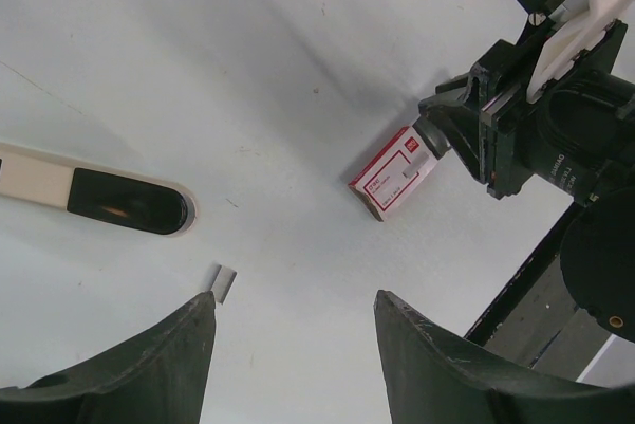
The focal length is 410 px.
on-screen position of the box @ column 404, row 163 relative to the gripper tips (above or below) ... Above.
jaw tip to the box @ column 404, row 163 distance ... 20.8 centimeters.
